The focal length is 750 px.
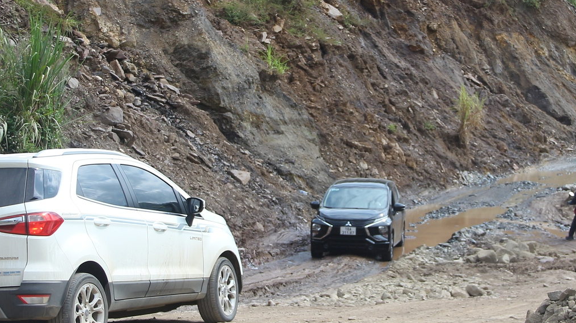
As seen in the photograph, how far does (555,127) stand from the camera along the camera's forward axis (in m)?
31.8

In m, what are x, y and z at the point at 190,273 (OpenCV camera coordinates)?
(-1.04, 1.21, 8.21)

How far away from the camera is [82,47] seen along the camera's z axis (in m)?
17.7

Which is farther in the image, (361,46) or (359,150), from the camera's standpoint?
(361,46)

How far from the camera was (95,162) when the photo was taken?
24.2 ft

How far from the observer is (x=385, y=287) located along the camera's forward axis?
11602mm

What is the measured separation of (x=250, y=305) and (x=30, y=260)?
4811 mm

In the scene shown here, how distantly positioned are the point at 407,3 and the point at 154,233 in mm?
24930

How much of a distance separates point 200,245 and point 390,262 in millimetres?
6345

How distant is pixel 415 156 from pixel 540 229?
286 inches

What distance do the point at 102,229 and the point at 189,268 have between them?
1438 mm

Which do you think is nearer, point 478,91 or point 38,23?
point 38,23

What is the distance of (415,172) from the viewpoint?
2317 cm

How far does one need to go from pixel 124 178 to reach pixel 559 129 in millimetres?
27624

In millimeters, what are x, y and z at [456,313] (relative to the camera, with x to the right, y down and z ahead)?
(2080, 1874, 9173)

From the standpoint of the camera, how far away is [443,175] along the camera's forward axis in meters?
23.9

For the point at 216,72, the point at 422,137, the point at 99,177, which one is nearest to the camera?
the point at 99,177

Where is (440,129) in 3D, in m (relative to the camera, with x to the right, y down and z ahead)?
(5.35, -1.12, 26.04)

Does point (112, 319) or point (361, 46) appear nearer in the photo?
point (112, 319)

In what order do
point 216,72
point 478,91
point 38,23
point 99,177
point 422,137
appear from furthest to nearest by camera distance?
point 478,91 → point 422,137 → point 216,72 → point 38,23 → point 99,177

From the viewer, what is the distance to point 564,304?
221 inches

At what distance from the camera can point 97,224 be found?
6975 millimetres

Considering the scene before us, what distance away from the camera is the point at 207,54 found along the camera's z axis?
19.8 m
